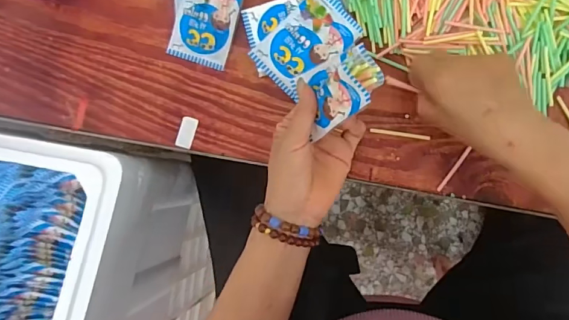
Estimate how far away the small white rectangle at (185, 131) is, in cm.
44.7
